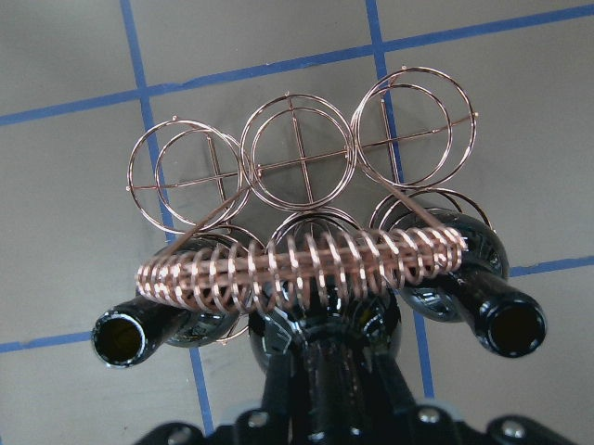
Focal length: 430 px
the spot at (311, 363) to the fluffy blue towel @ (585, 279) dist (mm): Fluffy blue towel not visible
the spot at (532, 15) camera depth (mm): 404
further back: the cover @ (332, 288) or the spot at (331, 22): Cover not found
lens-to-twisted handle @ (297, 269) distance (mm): 112
